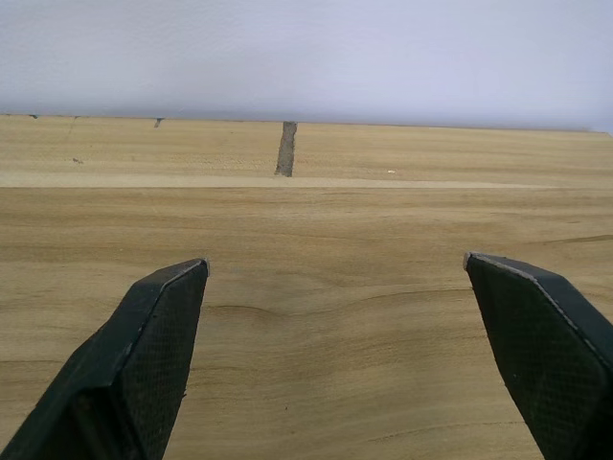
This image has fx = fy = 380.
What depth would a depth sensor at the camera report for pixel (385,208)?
18.0cm.
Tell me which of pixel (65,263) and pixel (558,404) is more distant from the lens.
Pixel (65,263).
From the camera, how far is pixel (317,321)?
13.8cm.
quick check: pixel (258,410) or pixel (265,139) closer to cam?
Pixel (258,410).
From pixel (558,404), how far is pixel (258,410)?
8.5cm.
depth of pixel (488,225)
17.9cm.
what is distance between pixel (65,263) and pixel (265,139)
11.7cm.
